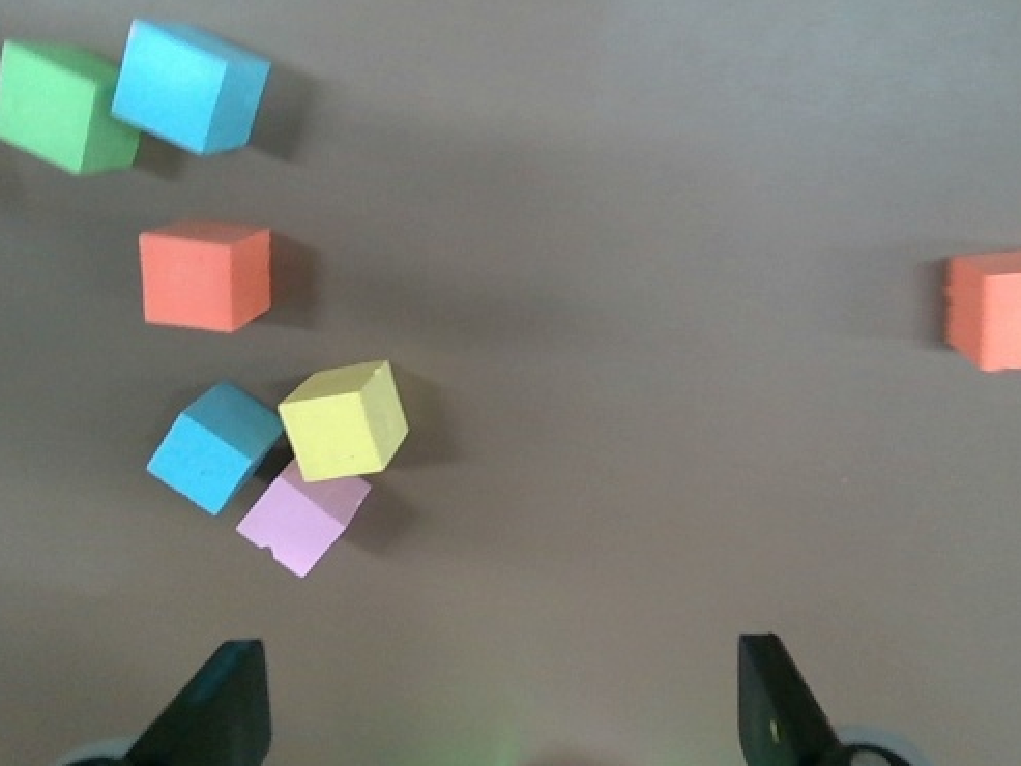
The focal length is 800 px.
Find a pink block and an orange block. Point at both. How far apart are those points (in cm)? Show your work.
Pink block: at (297, 518), depth ≈ 56.0 cm
Orange block: at (206, 268), depth ≈ 51.1 cm
Gap across the image ≈ 17.5 cm
Depth gap = 56.0 − 51.1 = 4.9 cm
Total distance = √(gap across the image² + depth gap²) = √(17.5² + 4.9²) = 18.2 cm
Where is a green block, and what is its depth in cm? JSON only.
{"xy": [52, 87], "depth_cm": 48.6}
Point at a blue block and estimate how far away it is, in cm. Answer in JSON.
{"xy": [191, 87], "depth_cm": 47.6}
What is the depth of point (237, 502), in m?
0.637
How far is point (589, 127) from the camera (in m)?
0.511
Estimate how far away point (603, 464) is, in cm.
58.8
